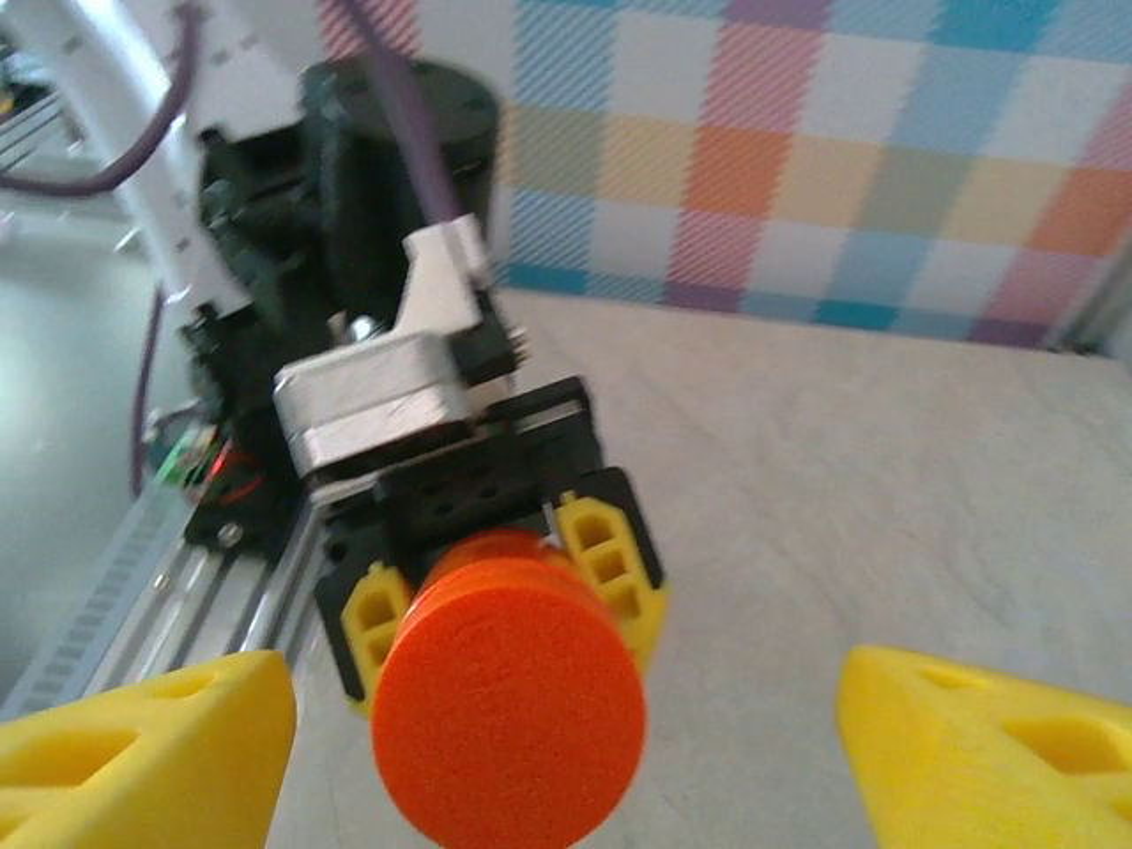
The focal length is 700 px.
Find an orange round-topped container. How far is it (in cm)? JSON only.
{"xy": [508, 715], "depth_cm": 11.8}
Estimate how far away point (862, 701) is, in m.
0.088
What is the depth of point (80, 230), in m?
0.728
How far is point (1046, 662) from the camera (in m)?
0.464
